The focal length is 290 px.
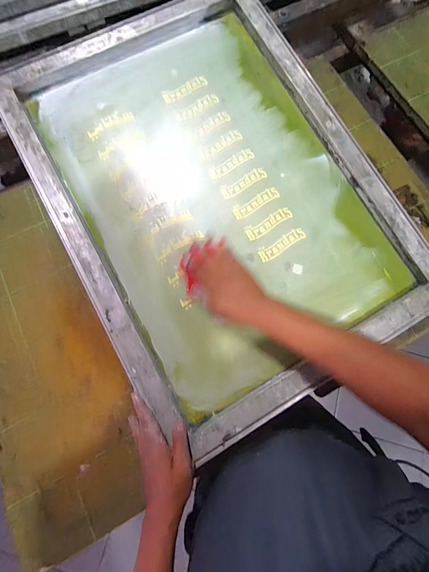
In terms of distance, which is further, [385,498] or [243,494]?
[243,494]

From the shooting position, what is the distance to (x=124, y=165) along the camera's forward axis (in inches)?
19.76

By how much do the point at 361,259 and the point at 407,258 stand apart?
75mm

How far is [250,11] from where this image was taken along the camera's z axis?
1.641 ft

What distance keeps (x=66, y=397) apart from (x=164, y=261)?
26.4cm

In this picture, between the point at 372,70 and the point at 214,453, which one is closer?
the point at 214,453

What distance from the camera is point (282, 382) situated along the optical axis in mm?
441

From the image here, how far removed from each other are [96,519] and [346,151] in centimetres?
69.5

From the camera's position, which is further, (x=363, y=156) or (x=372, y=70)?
(x=372, y=70)

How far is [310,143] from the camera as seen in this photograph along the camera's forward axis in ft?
1.658

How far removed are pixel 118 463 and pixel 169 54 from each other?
70.8cm

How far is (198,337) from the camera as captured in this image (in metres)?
0.476

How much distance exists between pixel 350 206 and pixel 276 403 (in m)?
0.353

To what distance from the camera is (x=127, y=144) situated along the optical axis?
0.506 metres

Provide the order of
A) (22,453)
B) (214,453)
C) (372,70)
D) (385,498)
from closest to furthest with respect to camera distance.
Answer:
1. (385,498)
2. (214,453)
3. (22,453)
4. (372,70)

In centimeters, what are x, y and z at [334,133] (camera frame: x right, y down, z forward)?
(21.3, -27.1, 48.5)

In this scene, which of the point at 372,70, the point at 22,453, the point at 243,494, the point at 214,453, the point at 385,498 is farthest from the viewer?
the point at 372,70

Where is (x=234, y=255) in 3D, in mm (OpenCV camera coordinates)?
(33, -54, 476)

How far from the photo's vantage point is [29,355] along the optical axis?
0.504 m

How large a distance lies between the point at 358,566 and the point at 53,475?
0.443 metres

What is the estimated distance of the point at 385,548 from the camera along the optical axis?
0.198 metres

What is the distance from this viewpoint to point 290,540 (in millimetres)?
246

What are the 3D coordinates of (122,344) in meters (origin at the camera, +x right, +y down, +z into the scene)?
(-0.135, 0.083, 0.447)
